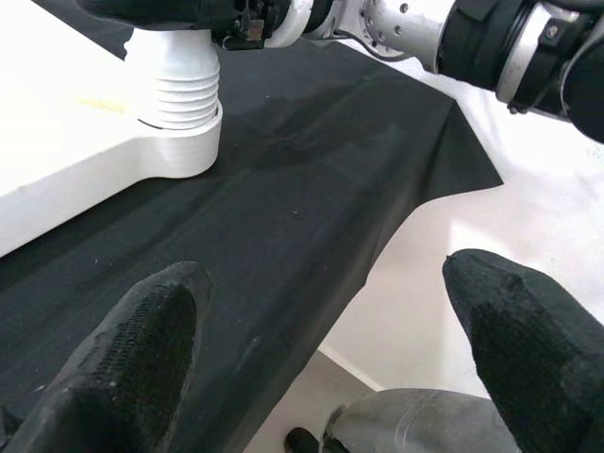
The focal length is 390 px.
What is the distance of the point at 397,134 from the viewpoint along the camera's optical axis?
41.1cm

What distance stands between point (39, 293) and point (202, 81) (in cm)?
15.0

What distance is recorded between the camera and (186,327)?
82 millimetres

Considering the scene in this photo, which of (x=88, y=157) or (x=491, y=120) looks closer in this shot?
(x=88, y=157)

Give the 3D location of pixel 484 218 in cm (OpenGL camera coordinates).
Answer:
(24.3, 1.4, -52.0)

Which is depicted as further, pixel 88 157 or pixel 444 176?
pixel 444 176

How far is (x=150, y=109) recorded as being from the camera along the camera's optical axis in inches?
9.39

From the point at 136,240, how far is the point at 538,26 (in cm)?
25.7

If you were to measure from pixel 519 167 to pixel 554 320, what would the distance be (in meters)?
0.466

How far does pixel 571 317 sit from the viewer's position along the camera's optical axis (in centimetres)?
6.6

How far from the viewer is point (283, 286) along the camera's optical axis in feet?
0.815

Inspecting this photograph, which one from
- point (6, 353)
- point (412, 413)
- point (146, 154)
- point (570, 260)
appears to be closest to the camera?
point (6, 353)

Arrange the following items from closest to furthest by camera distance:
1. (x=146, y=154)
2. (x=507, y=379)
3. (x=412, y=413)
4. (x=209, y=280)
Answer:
(x=507, y=379) → (x=209, y=280) → (x=146, y=154) → (x=412, y=413)

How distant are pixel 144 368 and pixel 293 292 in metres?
0.187

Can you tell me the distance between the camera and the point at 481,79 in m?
0.232

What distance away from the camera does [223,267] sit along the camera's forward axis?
0.803ft

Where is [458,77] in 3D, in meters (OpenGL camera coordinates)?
(0.098, 0.097, -0.244)

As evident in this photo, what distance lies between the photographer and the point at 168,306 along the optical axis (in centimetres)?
7.7

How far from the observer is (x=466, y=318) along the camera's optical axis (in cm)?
8.9

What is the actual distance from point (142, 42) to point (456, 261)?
21.1 cm

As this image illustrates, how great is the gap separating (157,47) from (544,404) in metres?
0.236

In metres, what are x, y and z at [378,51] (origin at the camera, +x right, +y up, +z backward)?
(0.052, 0.127, -0.273)

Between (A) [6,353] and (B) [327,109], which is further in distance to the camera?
(B) [327,109]
